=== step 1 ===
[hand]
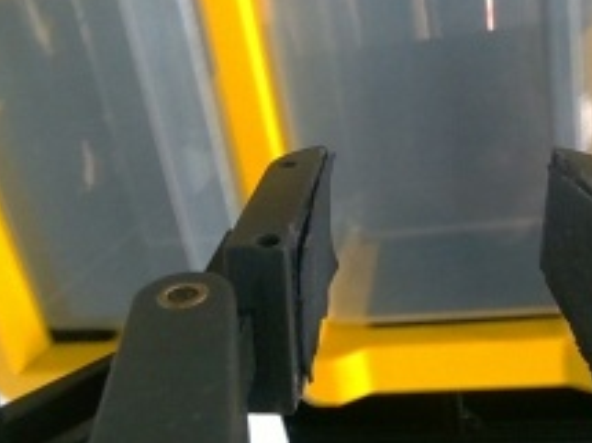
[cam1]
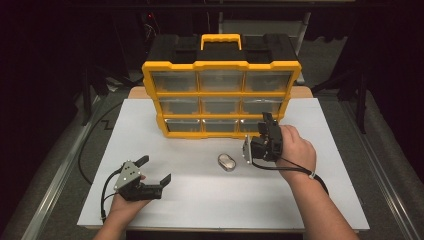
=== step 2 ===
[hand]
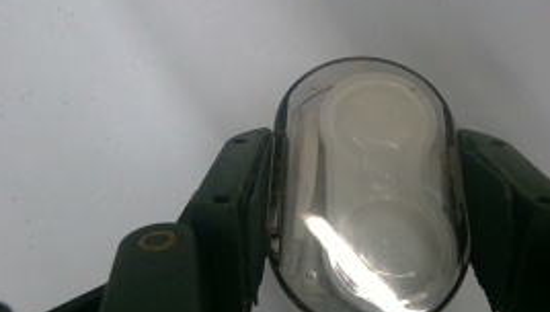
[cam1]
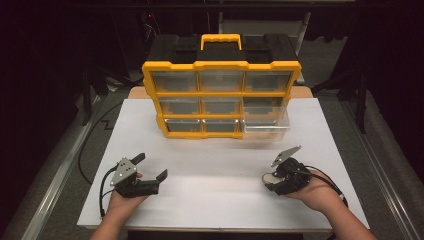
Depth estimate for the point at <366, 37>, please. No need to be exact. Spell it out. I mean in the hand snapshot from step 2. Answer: Thirteen centimetres.
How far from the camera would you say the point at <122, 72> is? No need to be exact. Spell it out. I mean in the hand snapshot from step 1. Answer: Sixteen centimetres.
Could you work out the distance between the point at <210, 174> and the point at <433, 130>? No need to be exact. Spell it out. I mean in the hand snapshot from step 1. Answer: Six centimetres.
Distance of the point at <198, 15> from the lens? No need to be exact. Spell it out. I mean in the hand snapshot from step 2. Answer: Fourteen centimetres.
